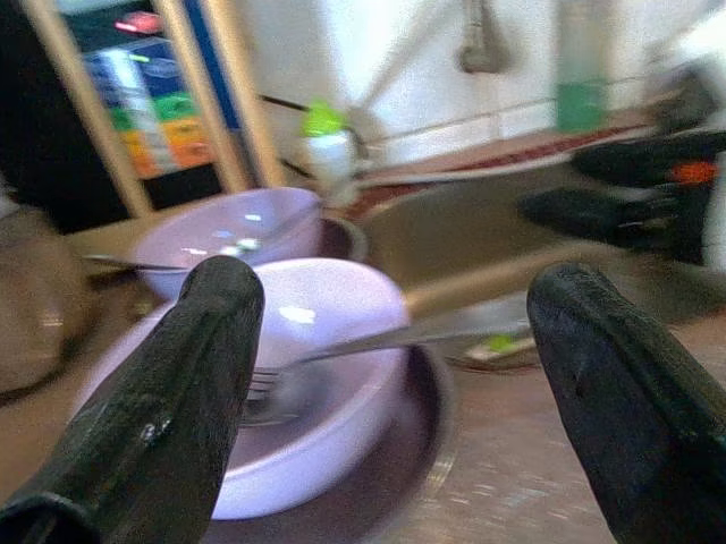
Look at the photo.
Q1. Can you tell how far the fork at x=374, y=346 is from the camera (cm)?
A1. 19.1 centimetres

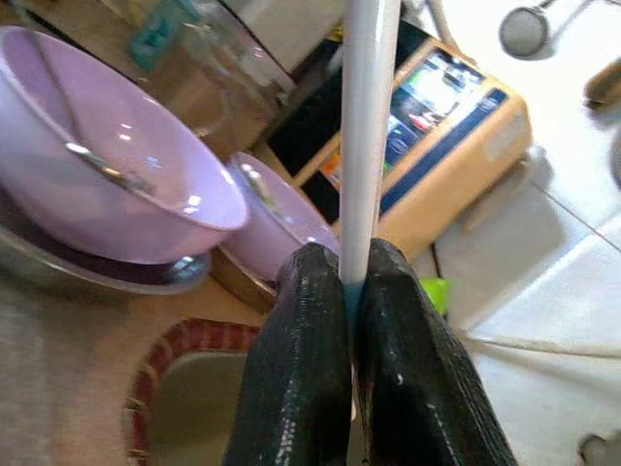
Q2. Can you tell how far the spot at pixel x=234, y=291 is from the camera (cm)?
A2. 29.8 centimetres

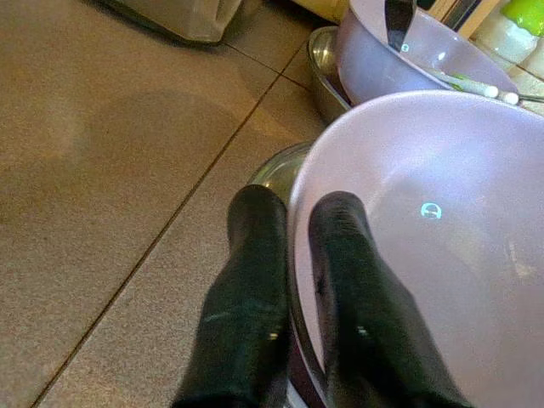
Q3. Can you tell how far the bowl at x=441, y=221 is from the camera (cm)?
A3. 15.5 centimetres

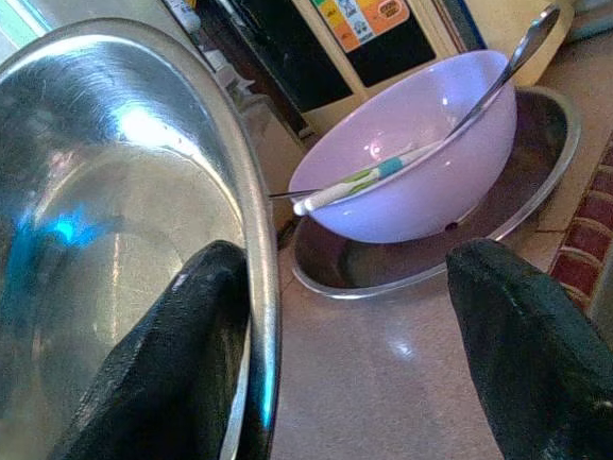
Q4. Can you tell how far the spoon at x=509, y=67 is from the camera (cm)?
A4. 15.1 centimetres

